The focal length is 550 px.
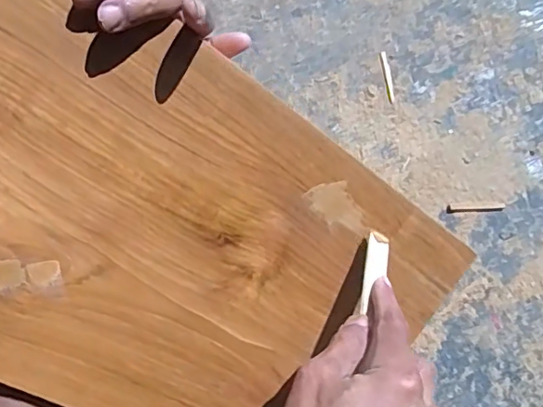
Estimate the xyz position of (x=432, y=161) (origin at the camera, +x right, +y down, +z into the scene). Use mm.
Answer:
(164, -43, 560)

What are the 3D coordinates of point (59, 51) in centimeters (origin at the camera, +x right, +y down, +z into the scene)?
(-12.2, -8.7, 31.2)

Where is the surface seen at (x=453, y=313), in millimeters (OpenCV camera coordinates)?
(171, 104, 519)

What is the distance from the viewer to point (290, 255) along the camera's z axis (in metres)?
0.397

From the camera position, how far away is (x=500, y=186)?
550 millimetres

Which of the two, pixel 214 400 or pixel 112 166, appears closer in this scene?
pixel 112 166

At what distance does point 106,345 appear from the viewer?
376mm

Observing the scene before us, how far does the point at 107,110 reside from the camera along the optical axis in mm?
329

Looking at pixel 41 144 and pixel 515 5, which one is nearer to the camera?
pixel 41 144

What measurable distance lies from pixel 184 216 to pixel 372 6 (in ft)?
1.221

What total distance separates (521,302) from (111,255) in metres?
0.383

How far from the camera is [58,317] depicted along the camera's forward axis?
1.176 feet

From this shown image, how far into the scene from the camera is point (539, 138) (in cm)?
56.3

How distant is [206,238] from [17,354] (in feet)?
0.476

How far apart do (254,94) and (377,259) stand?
14.9cm

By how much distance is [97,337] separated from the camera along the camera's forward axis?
37.2cm

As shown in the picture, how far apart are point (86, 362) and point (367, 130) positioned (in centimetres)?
35.4

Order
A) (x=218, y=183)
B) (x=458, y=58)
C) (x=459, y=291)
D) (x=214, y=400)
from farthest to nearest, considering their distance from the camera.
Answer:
(x=458, y=58) → (x=459, y=291) → (x=214, y=400) → (x=218, y=183)

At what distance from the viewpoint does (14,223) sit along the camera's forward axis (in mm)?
332

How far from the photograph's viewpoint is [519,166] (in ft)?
1.827

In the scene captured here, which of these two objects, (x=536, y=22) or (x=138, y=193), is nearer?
(x=138, y=193)

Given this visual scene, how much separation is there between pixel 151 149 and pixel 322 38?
321 mm

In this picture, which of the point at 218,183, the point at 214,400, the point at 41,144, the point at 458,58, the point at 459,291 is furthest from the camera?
the point at 458,58
